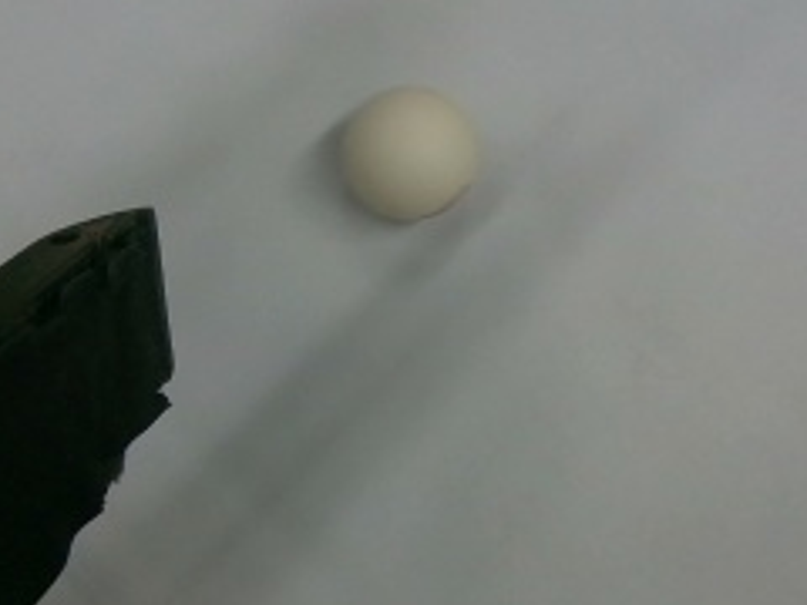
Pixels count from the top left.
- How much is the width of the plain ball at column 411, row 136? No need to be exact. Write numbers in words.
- Thirty-nine millimetres
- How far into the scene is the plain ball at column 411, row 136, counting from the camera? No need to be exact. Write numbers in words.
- Two hundred four millimetres
